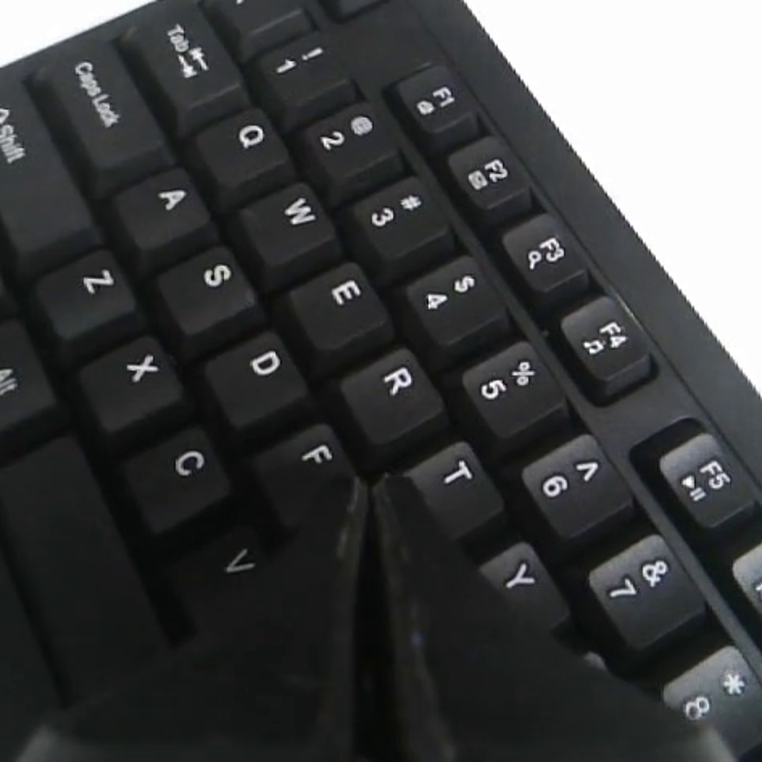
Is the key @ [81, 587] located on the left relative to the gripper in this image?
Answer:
Yes
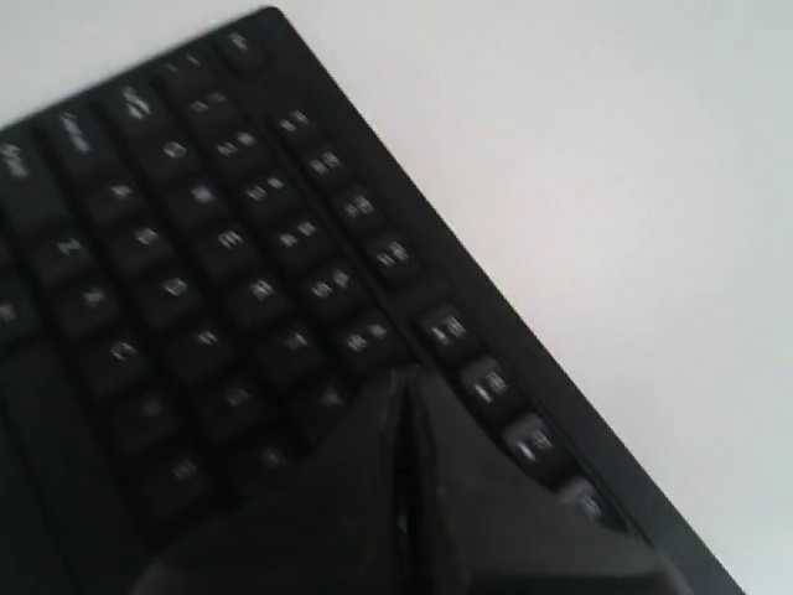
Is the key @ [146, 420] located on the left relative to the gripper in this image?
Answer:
Yes
